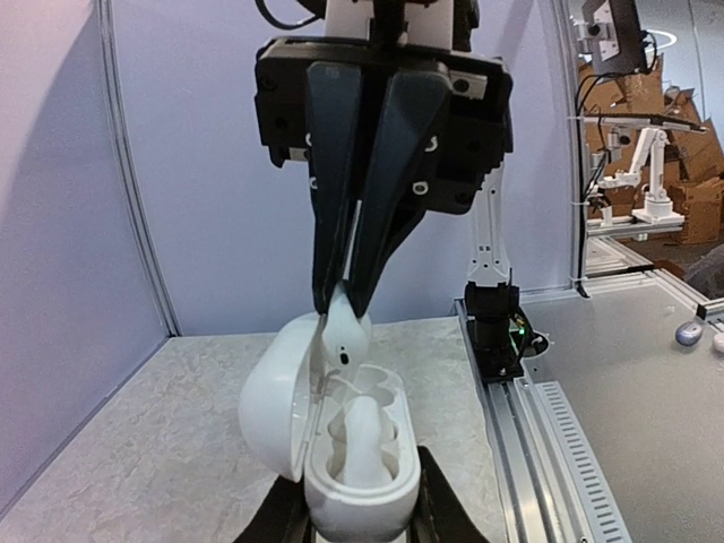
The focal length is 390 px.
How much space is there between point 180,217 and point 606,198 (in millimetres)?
1292

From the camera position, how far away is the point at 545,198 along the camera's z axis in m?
0.75

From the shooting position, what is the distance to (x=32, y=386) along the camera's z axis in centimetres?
49.1

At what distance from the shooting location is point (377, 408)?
0.270ft

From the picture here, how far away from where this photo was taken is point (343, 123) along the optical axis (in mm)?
110

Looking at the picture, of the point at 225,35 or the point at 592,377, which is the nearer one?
the point at 592,377

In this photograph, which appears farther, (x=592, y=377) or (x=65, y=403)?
(x=65, y=403)

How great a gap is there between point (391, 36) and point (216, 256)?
2.735 ft

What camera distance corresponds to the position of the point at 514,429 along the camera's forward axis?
455 millimetres

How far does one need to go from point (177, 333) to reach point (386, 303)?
0.58m

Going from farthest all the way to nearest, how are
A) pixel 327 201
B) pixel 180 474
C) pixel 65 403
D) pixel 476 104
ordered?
pixel 65 403 → pixel 180 474 → pixel 476 104 → pixel 327 201

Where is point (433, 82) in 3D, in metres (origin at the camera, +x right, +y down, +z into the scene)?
(0.024, -0.059, 0.111)

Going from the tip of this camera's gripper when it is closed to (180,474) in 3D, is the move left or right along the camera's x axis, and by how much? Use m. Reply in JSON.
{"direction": "left", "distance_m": 0.254}

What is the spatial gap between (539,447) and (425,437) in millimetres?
152

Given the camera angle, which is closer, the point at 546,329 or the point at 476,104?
the point at 476,104

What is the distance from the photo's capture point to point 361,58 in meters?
0.12

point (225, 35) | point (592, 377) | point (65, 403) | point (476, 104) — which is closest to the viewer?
point (476, 104)

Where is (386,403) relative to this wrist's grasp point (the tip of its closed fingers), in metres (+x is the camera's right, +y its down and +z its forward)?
(0.007, -0.017, 0.003)

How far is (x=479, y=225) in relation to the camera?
0.52 metres

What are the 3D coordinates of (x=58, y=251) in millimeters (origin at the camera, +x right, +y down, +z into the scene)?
(-599, -28, 604)

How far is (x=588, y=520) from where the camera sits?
29.1cm

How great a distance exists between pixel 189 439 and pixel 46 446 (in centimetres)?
30.7

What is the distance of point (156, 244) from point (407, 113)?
947mm

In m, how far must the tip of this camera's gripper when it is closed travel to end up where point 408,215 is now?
0.09

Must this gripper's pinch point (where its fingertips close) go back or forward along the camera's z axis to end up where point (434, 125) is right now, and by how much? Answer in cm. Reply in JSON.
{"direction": "forward", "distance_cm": 1.8}

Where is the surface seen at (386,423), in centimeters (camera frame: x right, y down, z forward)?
(0.6, 3.7, 8.4)

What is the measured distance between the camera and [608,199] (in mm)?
1099
